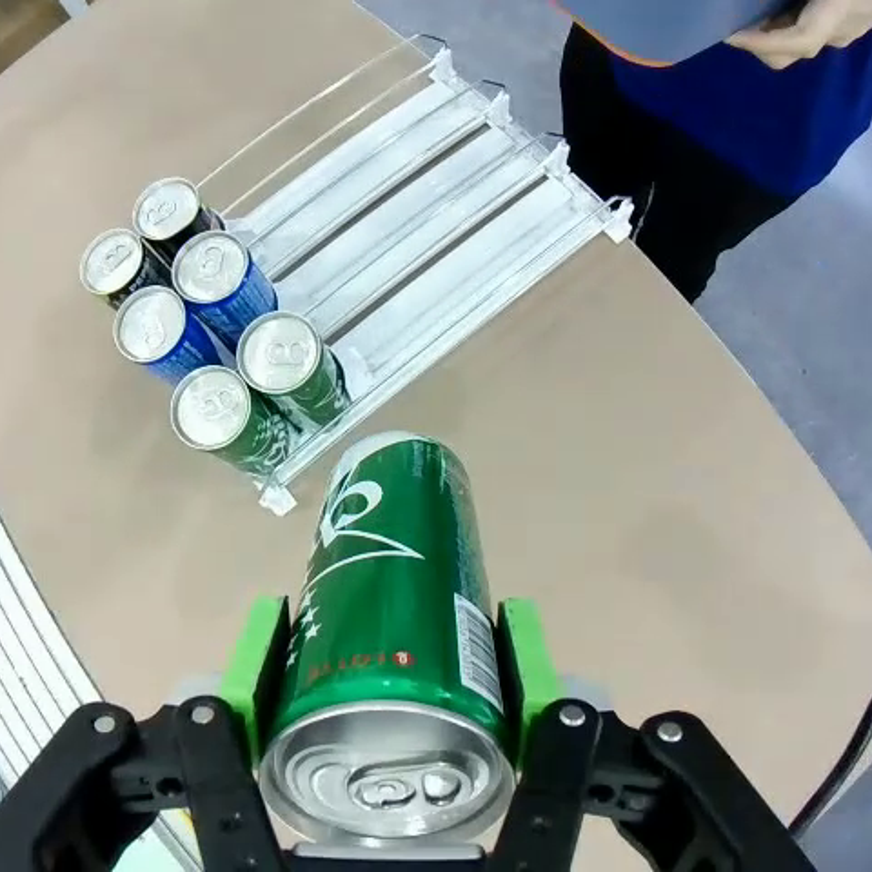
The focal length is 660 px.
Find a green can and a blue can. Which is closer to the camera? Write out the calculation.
Green can: pixel (387, 740), depth ≈ 10.3 cm
Blue can: pixel (218, 277), depth ≈ 39.8 cm
Depths: 10.3 < 39.8
Answer: green can
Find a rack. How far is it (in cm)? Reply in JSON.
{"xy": [415, 217], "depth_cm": 53.3}
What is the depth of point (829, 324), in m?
1.359
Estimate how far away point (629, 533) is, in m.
0.479
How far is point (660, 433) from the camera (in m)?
0.487
